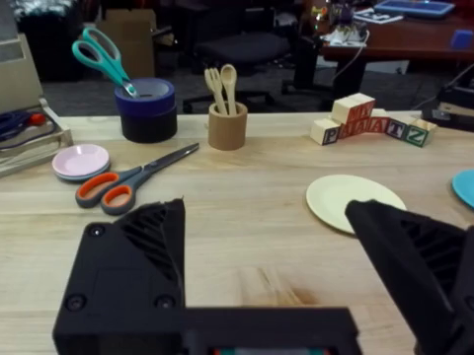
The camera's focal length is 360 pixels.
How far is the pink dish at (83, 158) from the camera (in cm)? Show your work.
Actual span ≈ 7.9 cm
Edge pixels: (52, 166), (108, 154)
Span in the image = √((108 - 52)² + (166 - 154)²) = 57 px
Distance = focal length × actual span / span in the image = 360 × 7.9 / 57 = 49.9 cm
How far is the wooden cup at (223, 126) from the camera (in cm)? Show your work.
Actual span ≈ 5.5 cm
Edge pixels: (208, 126), (245, 126)
Span in the image = 245 - 208 = 37 px
Distance = focal length × actual span / span in the image = 360 × 5.5 / 37 = 53.5 cm
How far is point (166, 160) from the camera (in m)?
0.529
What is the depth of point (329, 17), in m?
1.630
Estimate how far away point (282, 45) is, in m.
2.264
